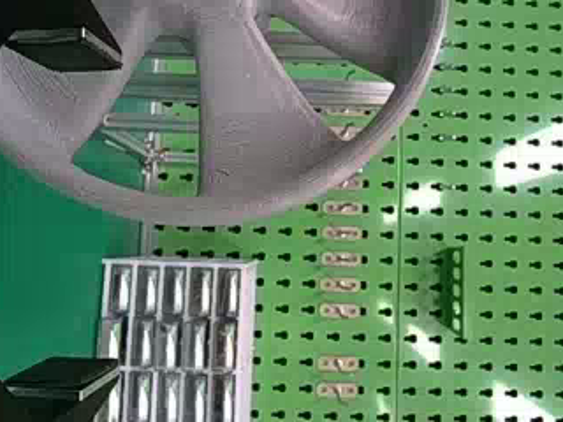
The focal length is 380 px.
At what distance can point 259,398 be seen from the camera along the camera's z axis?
0.722 meters

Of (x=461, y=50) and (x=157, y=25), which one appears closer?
(x=157, y=25)

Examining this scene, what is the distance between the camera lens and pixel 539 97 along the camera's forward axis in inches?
29.46

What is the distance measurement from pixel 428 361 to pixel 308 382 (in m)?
0.235

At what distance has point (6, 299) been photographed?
1.384 feet

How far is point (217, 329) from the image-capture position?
1.921 feet

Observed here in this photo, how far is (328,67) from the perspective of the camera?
778mm

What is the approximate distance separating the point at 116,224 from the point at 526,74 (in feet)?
2.788

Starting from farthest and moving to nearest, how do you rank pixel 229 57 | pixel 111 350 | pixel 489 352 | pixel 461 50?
1. pixel 461 50
2. pixel 489 352
3. pixel 111 350
4. pixel 229 57

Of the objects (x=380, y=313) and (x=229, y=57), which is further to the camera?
(x=380, y=313)

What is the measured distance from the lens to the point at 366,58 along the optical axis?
0.800ft

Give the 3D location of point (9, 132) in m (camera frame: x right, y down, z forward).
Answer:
(-0.141, -0.041, 0.206)

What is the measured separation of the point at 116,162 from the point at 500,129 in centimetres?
73.2

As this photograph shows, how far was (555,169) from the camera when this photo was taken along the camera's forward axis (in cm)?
73.3

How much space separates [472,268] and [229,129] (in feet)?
2.180

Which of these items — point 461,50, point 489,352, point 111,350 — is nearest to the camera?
point 111,350

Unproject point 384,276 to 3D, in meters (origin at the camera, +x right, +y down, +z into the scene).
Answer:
(0.202, 0.129, 0.732)

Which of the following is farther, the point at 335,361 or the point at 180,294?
the point at 335,361

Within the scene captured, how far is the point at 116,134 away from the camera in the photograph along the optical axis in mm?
600

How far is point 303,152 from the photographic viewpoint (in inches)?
9.13

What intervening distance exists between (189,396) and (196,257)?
261 millimetres

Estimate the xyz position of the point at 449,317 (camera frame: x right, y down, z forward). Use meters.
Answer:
(0.320, 0.203, 0.699)

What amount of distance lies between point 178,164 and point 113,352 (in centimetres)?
35.6
